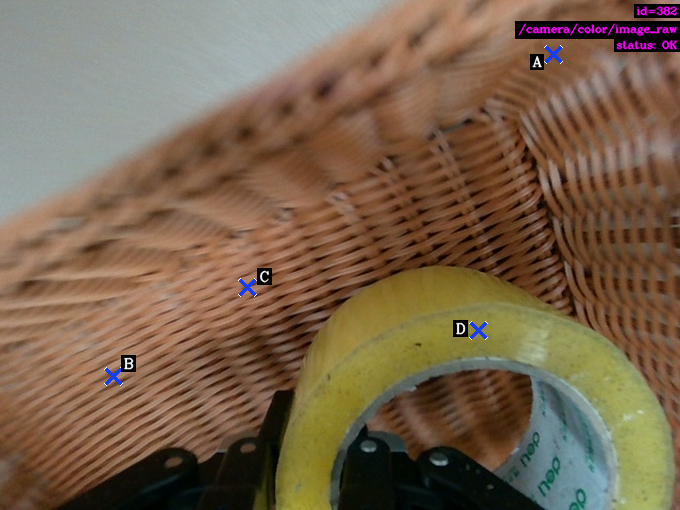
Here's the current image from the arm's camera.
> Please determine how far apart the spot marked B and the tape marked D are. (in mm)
165 millimetres
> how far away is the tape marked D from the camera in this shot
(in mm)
102 millimetres
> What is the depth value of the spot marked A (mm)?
111 millimetres
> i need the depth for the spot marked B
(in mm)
185 millimetres
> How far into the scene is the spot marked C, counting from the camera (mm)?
170 millimetres
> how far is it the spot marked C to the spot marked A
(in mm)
132 millimetres
